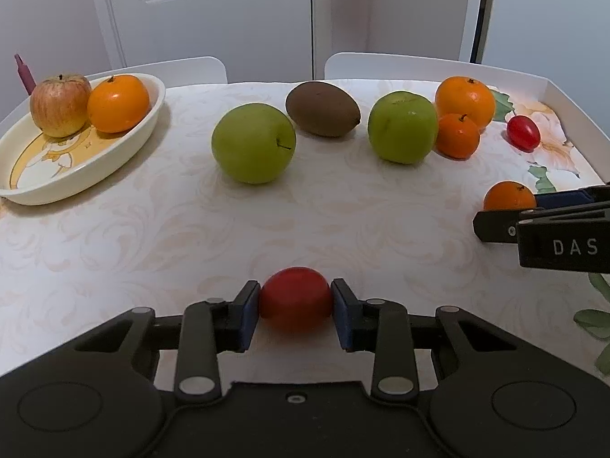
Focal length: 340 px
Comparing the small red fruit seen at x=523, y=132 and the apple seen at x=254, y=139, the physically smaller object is the small red fruit.
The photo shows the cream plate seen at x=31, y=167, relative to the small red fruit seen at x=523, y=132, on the left.
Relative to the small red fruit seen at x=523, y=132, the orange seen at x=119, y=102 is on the left in the image.
